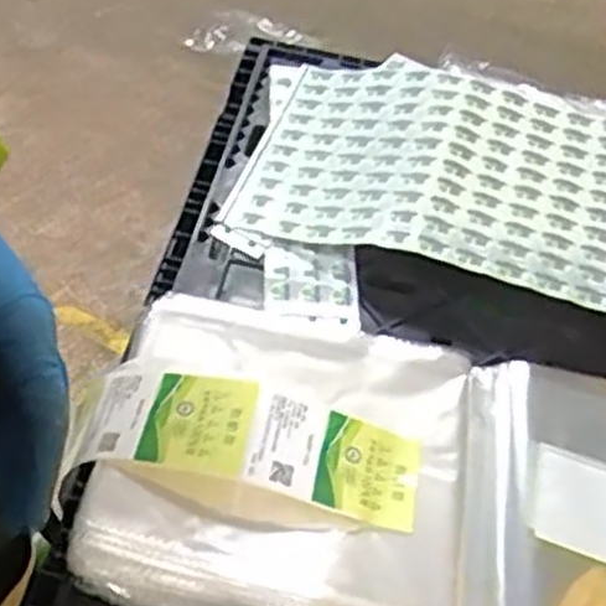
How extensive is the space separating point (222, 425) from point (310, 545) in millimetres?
82

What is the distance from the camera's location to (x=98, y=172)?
189.3 cm

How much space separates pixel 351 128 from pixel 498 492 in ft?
1.061

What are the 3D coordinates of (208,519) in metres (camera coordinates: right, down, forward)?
(-0.052, 0.119, 0.496)

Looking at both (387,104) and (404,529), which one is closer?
(404,529)

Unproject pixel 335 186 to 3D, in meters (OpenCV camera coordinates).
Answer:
(0.023, -0.085, 0.676)

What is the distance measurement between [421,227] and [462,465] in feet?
0.575

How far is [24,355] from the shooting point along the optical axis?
1.257ft

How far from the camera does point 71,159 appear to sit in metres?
1.937

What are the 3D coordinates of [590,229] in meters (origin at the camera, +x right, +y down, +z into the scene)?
(0.199, -0.050, 0.651)

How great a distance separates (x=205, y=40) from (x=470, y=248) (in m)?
1.607

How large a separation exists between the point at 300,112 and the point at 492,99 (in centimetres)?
15.0

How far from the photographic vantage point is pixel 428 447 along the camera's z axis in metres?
0.538

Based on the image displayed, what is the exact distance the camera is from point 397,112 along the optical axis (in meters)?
0.718

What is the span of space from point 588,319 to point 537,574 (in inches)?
7.79

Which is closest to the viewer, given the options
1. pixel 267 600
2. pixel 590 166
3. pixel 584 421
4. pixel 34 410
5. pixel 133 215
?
pixel 34 410

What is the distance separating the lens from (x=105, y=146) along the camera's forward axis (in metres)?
1.936

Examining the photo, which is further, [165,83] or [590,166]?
[165,83]

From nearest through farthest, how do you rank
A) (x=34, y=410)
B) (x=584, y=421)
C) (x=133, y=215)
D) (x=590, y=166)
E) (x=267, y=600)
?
(x=34, y=410) → (x=267, y=600) → (x=584, y=421) → (x=590, y=166) → (x=133, y=215)

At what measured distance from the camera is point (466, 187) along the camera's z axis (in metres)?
0.664

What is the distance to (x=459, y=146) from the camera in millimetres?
683

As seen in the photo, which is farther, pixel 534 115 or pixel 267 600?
pixel 534 115

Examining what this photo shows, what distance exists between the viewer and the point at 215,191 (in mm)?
668
